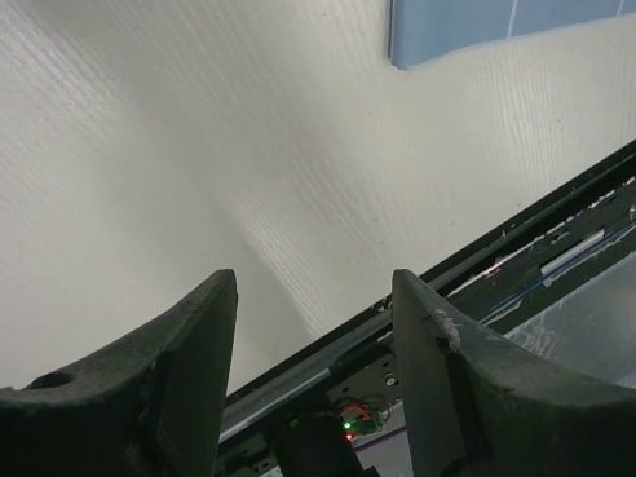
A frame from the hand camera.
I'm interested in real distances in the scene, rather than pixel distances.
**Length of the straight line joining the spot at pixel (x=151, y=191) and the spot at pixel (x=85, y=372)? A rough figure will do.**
185 millimeters

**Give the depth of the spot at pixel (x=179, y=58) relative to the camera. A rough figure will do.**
214 millimeters

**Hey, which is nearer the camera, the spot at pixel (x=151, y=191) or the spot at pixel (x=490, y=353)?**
the spot at pixel (x=490, y=353)

